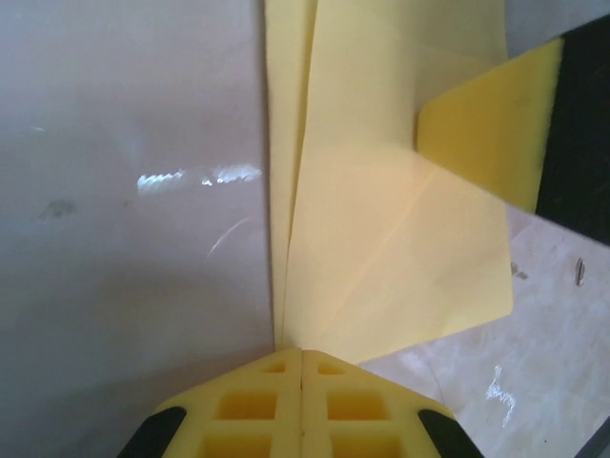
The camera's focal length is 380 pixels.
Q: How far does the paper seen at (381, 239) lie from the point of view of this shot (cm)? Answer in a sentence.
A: In this image, the depth of the paper seen at (381, 239) is roughly 10.8 centimetres.
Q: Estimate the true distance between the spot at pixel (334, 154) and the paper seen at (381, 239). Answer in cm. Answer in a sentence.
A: distance from the spot at pixel (334, 154) to the paper seen at (381, 239) is roughly 2.9 centimetres
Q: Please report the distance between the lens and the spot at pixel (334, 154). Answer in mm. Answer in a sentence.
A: The spot at pixel (334, 154) appears at a camera distance of 96 millimetres.
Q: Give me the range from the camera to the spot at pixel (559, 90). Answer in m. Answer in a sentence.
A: In camera coordinates, the spot at pixel (559, 90) has a depth of 0.072 metres.
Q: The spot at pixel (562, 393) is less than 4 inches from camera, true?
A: Nope
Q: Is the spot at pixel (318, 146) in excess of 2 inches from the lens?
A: Yep
